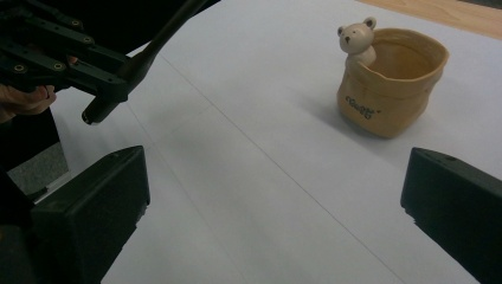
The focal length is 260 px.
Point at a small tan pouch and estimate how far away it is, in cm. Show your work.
Location: (384, 91)
Endpoints: (364, 128), (413, 31)
Span in the image = √((413 − 364)² + (128 − 31)²) = 109 px
True span ≈ 9.7 cm
Distance from the camera = focal length × true span / span in the image = 260 × 9.7 / 109 = 23.1 cm
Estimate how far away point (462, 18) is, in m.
0.37
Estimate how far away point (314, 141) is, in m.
0.28
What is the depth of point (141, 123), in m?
0.36
